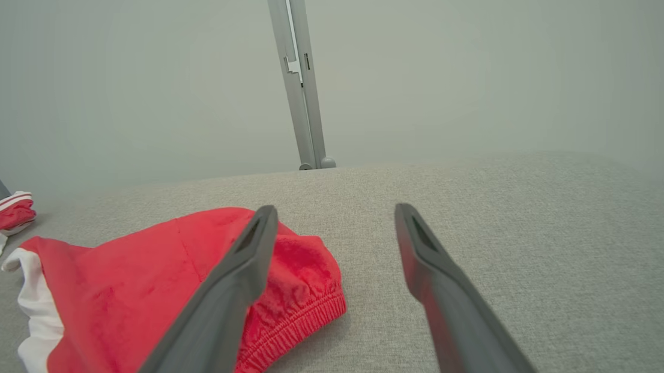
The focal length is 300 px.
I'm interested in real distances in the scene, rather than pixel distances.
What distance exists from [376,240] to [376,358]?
0.115m

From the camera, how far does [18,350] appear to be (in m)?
0.217

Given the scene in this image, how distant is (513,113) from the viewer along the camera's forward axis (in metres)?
0.705

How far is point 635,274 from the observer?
22.9 cm

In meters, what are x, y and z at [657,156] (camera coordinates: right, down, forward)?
(0.825, -0.076, 0.732)

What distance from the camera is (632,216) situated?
0.952ft

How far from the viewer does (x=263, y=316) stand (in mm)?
187

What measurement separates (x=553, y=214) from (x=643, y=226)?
2.95 inches

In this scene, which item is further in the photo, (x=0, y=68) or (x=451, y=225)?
(x=0, y=68)

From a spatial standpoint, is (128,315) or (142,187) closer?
(128,315)

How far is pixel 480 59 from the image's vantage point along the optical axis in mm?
653

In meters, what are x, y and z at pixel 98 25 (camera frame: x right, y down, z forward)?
(-0.532, -0.368, 0.641)

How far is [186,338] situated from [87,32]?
884mm

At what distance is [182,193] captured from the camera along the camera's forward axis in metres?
0.443

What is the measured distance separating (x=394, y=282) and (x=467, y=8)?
61.7 centimetres

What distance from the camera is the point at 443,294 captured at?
0.072 m

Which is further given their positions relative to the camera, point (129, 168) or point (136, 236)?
point (129, 168)
